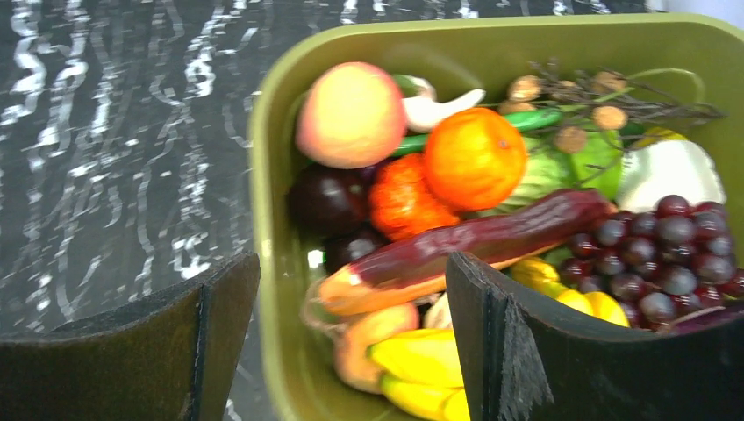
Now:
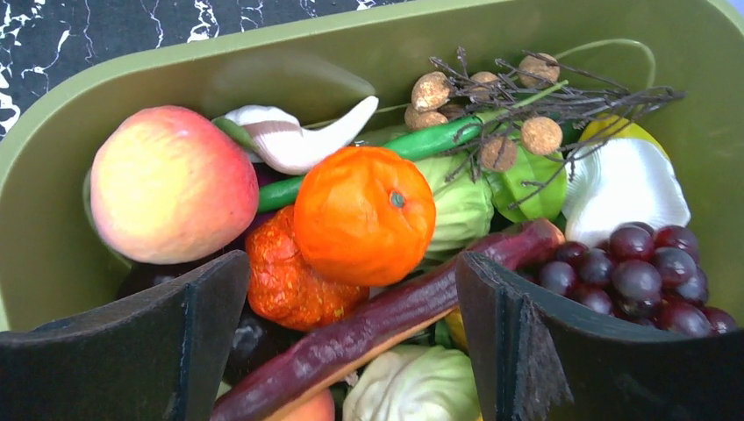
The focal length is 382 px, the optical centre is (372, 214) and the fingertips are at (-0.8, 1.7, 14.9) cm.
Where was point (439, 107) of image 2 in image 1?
[529, 100]
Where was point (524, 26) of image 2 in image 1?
[602, 51]
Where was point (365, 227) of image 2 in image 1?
[482, 154]
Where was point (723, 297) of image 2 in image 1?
out of view
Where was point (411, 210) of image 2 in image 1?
[512, 153]
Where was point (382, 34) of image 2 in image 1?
[498, 39]
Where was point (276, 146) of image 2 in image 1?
[414, 107]
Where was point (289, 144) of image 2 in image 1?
[424, 107]
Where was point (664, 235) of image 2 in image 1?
[701, 207]
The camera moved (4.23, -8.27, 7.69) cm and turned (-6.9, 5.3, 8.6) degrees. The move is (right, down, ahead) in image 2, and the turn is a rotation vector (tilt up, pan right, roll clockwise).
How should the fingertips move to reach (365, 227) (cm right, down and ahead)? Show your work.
In image 1: (482, 154)
Lens distortion: small
With the camera's turn undone = (482, 154) rotated by (6.9, -5.3, -8.6) degrees = (434, 94)
Parallax in y = 94 - 227 = -133 px
Pixels from centre = 94 - 214 = -120 px
Depth = (focal length × move down - pixels from centre × move ahead) / parallax = (382 × (-8.27) - (-120) × 7.69) / (-133) = (-3159.14 - (-922.8)) / (-133) = -2236.34 / (-133) = 16.8 cm
Right of the camera = (x - centre x) × depth / focal length = (365 - 372) × 16.8 / 382 = -0.3 cm
Down from the camera = (y - centre y) × depth / focal length = (227 - 214) × 16.8 / 382 = 0.6 cm
Offset = (right, down, depth) - fingertips = (-0.3, 0.6, 16.8) - (-0.8, 1.7, 14.9) = (0.5, -1.1, 1.9) cm
Between the fingers? no
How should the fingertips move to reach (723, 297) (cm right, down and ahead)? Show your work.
In image 1: out of view, so can't triangulate
Depth by eye ≈ 23.0 cm
Right of the camera ≈ 21.4 cm
Down from the camera ≈ 5.1 cm
Offset = (right, down, depth) - fingertips = (21.4, 5.1, 23.0) - (-0.8, 1.7, 14.9) = (22.2, 3.4, 8.1) cm
Between the fingers? no
